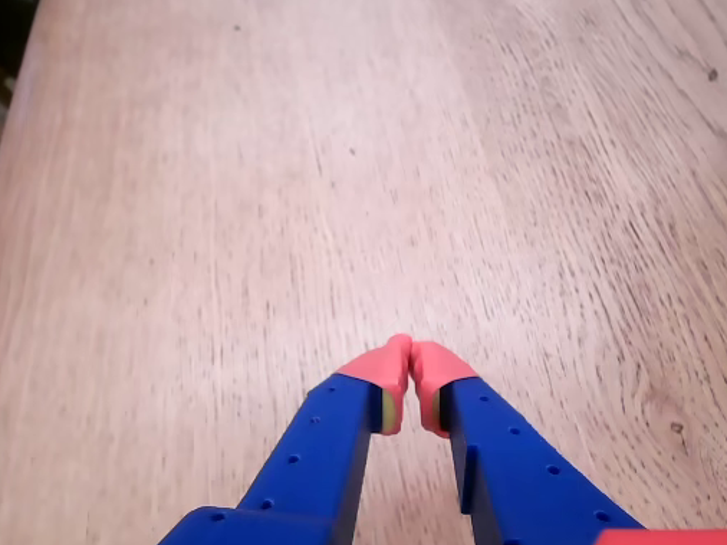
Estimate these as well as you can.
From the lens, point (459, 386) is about 15.8 cm away.
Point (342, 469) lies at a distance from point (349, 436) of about 1.0 cm.
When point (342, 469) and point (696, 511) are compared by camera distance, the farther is point (696, 511).
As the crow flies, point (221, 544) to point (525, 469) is 4.4 cm.
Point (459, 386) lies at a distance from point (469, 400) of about 0.8 cm.
